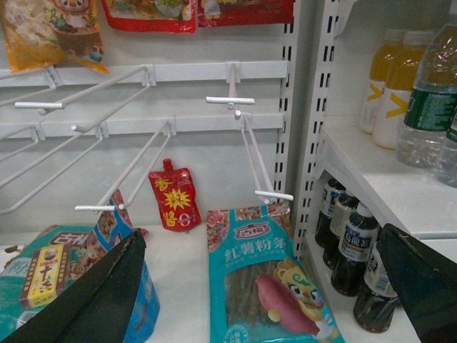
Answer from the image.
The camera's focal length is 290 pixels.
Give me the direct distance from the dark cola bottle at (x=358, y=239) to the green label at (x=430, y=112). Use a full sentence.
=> The estimated distance from the green label at (x=430, y=112) to the dark cola bottle at (x=358, y=239) is 23.6 centimeters.
